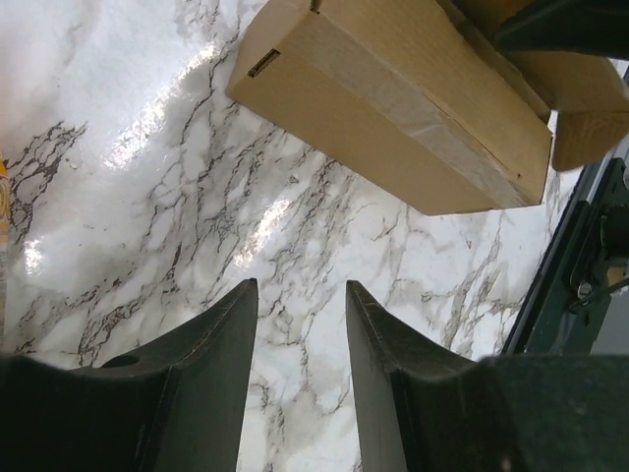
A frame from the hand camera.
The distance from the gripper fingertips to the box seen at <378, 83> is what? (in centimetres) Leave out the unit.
9.9
